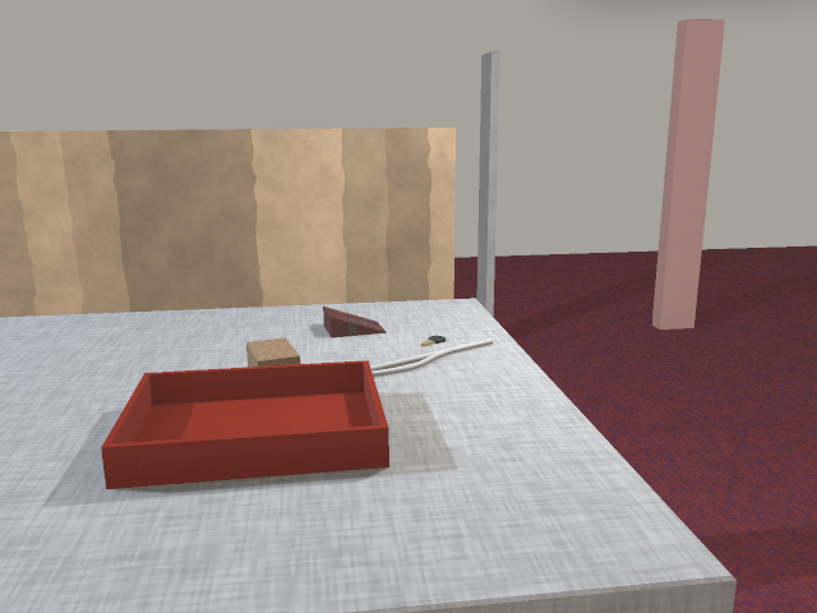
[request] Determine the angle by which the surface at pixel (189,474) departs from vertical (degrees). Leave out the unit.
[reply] 0
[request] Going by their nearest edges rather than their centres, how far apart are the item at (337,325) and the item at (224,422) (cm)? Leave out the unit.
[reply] 18.0
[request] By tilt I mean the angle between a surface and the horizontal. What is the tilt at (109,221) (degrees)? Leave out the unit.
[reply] 90
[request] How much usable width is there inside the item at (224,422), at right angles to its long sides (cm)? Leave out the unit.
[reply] 14.1
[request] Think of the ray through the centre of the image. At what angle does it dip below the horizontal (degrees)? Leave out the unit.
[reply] 15
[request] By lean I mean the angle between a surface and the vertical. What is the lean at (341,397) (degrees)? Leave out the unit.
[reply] 89
